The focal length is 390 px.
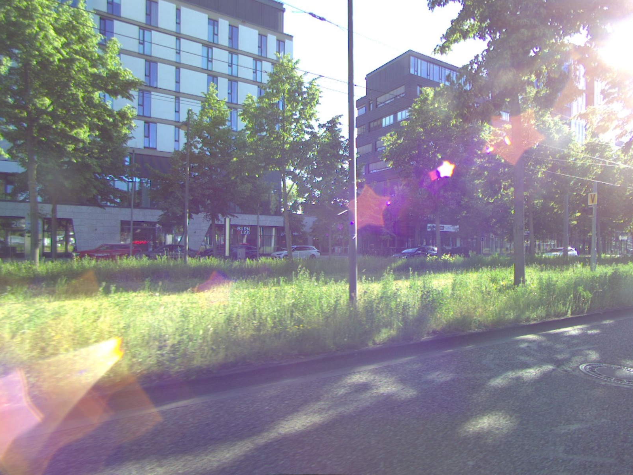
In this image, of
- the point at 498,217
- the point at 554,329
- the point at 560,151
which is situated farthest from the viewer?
the point at 498,217

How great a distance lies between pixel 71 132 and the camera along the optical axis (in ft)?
50.9

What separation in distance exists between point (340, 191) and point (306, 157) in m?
12.9

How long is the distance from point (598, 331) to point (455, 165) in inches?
704

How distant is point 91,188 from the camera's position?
21.4 metres

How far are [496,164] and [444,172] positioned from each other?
7603mm

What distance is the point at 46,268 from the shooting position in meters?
12.2

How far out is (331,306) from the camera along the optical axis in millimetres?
5823

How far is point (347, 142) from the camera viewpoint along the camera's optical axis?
6.32 meters

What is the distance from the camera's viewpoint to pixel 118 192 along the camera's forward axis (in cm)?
2562

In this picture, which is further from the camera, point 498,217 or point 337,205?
point 498,217

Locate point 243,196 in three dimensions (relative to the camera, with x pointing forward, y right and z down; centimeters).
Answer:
(2708, -509, -276)

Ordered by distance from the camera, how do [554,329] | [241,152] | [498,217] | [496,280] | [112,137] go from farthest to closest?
[498,217] > [241,152] > [112,137] > [496,280] > [554,329]

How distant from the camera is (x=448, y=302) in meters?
6.16

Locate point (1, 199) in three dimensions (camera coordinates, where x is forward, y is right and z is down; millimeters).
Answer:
(32224, -26286, -3077)

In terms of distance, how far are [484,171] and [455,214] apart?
14.8m

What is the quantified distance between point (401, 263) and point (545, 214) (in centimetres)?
4130

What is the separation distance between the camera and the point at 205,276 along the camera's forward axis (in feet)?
43.7

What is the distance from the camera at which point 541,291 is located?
8.14 metres

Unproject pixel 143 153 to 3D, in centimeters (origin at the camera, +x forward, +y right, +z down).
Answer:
(3810, -1704, -792)

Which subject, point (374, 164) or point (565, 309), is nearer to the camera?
point (565, 309)

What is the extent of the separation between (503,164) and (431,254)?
38.1 ft

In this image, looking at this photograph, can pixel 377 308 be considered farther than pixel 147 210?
No
